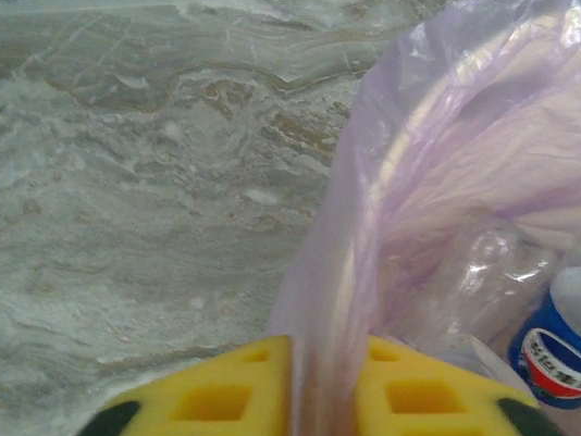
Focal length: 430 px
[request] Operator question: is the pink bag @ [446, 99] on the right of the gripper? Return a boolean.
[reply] True
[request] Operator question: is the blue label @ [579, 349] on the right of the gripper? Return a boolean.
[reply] True
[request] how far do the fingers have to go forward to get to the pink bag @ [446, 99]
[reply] 3.7 centimeters
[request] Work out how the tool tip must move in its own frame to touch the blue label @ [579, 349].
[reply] 13.7 centimeters right, 9.3 centimeters down, 9.6 centimeters forward
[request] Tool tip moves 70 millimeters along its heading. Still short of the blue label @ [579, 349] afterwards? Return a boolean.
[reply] True
